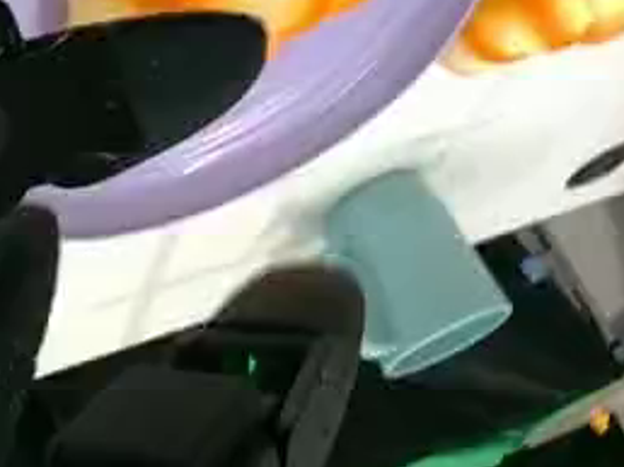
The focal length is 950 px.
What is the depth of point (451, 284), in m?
0.497
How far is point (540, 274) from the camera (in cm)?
119.4
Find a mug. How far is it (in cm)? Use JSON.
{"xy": [434, 298], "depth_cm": 49.4}
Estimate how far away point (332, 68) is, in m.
0.368
